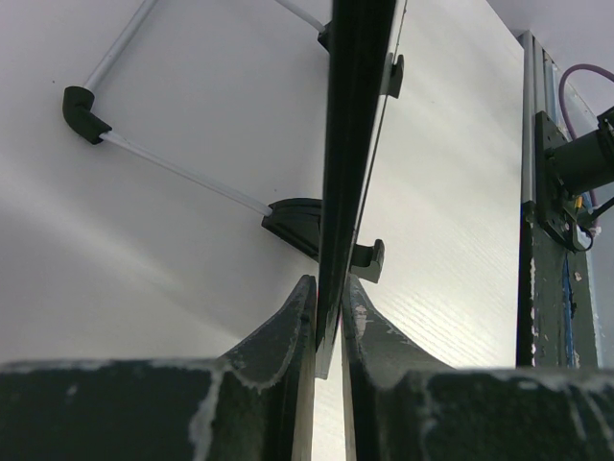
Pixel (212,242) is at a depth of 20.1cm.
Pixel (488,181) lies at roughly 39.0cm from the camera.
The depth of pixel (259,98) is 24.8cm.
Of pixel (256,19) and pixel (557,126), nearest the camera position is pixel (256,19).
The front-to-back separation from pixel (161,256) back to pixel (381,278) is 7.5cm.
